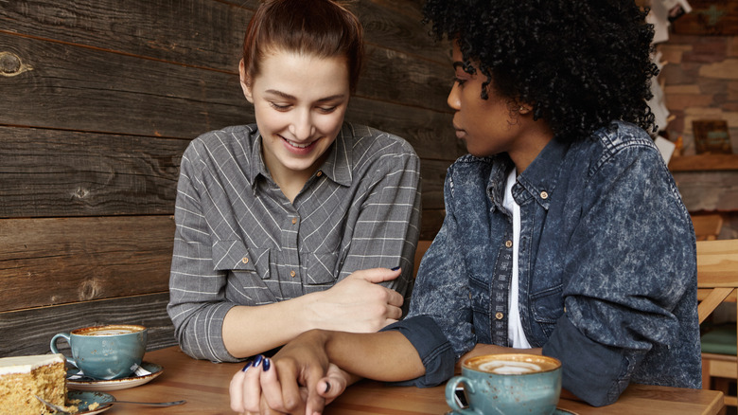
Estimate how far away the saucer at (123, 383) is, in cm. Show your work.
Edges: (67, 382), (162, 373)
True size: about 13.9 cm
Apparent size = sqrt((162 - 67)^2 + (382 - 373)^2) = 95 px
Focal length: about 660 px
Depth = focal length * true size / apparent size = 660 * 13.9 / 95 = 96.6 cm
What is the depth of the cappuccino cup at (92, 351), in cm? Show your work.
Edges: (49, 348), (146, 348)
True size: about 14.1 cm
Apparent size = 146 - 49 = 97 px
Depth = focal length * true size / apparent size = 660 * 14.1 / 97 = 95.9 cm
